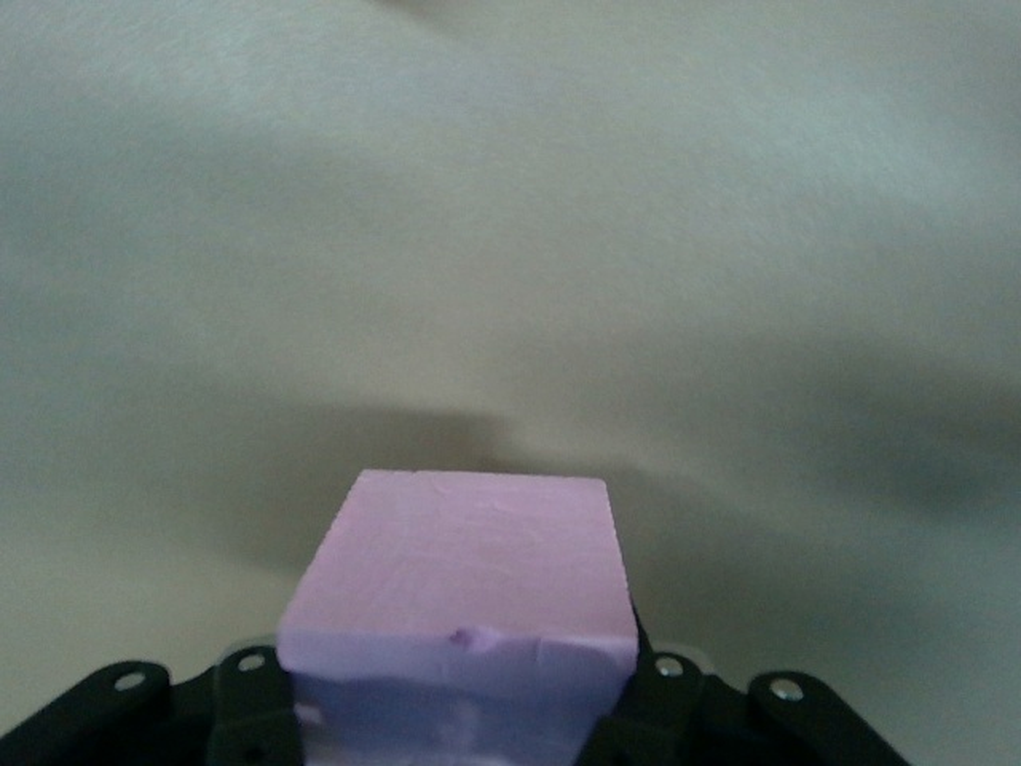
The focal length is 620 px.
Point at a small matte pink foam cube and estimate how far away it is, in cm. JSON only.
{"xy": [473, 583], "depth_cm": 11.6}
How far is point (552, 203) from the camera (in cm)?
19.0
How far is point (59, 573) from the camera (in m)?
0.23
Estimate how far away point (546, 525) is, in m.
0.14
